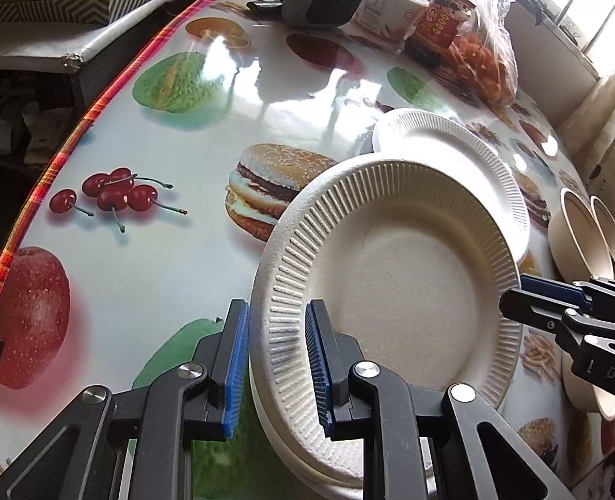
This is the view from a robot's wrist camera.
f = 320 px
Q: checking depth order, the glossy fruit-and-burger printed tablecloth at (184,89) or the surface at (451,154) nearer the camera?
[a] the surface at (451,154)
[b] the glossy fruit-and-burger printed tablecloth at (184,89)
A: b
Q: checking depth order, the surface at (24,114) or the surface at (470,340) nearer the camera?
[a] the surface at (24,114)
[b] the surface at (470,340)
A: b
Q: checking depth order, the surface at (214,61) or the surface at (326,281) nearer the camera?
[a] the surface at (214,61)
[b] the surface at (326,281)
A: b
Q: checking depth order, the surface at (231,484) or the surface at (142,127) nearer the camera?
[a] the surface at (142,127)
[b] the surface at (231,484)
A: b
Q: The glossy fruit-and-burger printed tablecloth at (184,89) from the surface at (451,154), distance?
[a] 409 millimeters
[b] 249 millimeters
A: b
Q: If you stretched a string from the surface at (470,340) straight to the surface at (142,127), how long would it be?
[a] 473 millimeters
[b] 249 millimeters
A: b
